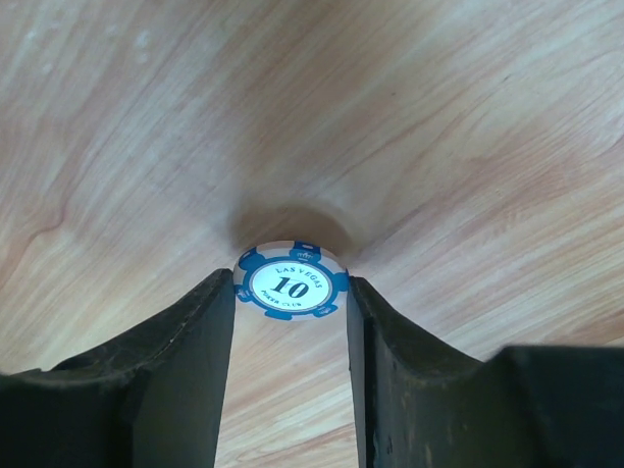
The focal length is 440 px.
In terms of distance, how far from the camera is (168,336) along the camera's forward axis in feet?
0.292

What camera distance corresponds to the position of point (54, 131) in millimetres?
124

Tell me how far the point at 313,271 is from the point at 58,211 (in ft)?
0.290

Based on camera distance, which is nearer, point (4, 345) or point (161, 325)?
point (161, 325)

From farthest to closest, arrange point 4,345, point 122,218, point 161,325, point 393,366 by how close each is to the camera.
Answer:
point 4,345, point 122,218, point 161,325, point 393,366

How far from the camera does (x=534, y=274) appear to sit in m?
0.154

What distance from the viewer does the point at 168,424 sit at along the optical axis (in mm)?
84

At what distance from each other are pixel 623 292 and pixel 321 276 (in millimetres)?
111

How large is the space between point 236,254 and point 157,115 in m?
0.056

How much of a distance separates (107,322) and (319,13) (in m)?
0.156

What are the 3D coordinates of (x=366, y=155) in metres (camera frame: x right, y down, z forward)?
(0.016, -0.022, 0.125)

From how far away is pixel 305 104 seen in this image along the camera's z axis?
11.5cm

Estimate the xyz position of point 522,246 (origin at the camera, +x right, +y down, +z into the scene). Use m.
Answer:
(0.070, 0.004, 0.145)

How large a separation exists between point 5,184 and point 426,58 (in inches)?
5.26

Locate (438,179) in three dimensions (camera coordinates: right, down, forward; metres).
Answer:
(0.037, -0.016, 0.129)

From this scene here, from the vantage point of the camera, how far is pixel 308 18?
0.100m

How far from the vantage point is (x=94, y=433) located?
0.185 feet

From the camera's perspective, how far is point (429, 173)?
0.418 feet

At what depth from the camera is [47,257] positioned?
16.2 centimetres

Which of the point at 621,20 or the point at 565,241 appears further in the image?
the point at 565,241

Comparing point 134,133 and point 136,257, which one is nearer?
point 134,133

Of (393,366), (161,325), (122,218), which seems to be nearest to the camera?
(393,366)

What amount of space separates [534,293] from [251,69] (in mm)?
126
